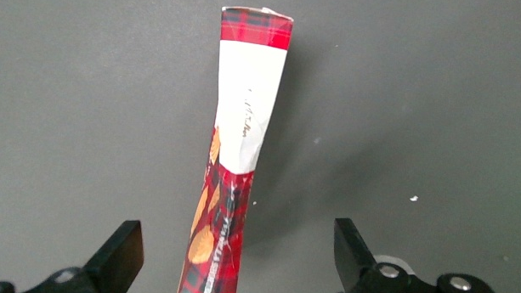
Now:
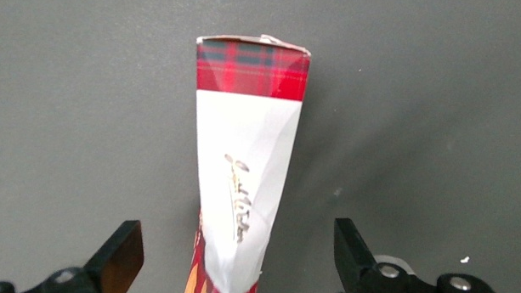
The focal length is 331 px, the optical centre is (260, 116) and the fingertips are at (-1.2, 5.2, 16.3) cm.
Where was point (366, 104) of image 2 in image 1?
[340, 72]
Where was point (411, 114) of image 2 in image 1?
[374, 80]
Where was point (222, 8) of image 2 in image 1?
out of view
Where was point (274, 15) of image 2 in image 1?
[272, 1]
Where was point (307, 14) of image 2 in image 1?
[298, 1]
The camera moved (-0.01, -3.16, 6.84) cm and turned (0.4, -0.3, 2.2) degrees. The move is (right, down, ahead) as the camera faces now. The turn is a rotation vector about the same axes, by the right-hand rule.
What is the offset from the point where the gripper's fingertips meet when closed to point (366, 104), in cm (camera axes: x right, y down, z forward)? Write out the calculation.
Same point in image 1: (340, 72)
Lens distortion: small
With the camera's turn undone = (340, 72) rotated by (-0.4, 0.3, -2.2) degrees = (340, 71)
Parallax in y = 71 − 104 = -33 px
Pixels from centre = 71 − 116 = -45 px
Depth = (focal length × move down − pixels from centre × move ahead) ÷ parallax = (331 × (-3.16) − (-45) × 6.84) ÷ (-33) = (-1045.96 − (-307.8)) ÷ (-33) = -738.16 ÷ (-33) = 22.4 cm
Right of the camera = (x − centre x) × depth ÷ focal length = (366 − 260) × 22.4 ÷ 331 = 7.2 cm
Down from the camera = (y − centre y) × depth ÷ focal length = (104 − 116) × 22.4 ÷ 331 = -0.8 cm
From the fingertips = (right, down, depth) − fingertips = (7.2, -0.8, 22.4) − (-1.2, 5.2, 16.3) = (8.4, -6.0, 6.1) cm
Would closing now pinch that exact spot? no
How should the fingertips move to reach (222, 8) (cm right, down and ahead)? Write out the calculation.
Same point in image 1: out of view, so can't triangulate
Estimated depth ≈ 21.2 cm
Right of the camera = (x − centre x) × depth ÷ focal length = (222 − 260) × 21.2 ÷ 331 = -2.4 cm
Down from the camera = (y − centre y) × depth ÷ focal length = (8 − 116) × 21.2 ÷ 331 = -6.9 cm
From the fingertips = (right, down, depth) − fingertips = (-2.4, -6.9, 21.2) − (-1.2, 5.2, 16.3) = (-1.2, -12.1, 4.9) cm
Would closing now pinch that exact spot? no
